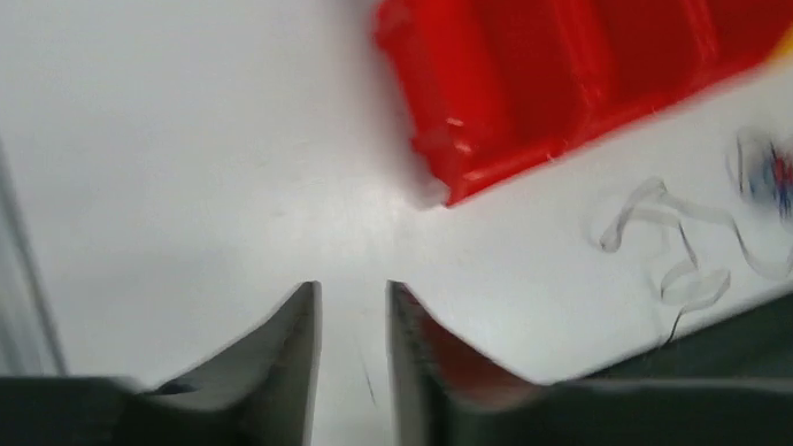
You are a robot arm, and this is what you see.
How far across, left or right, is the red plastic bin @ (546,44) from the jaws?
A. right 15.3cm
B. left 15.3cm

A. right 15.3cm

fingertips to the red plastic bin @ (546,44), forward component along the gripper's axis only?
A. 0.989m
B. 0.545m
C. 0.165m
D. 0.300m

D. 0.300m

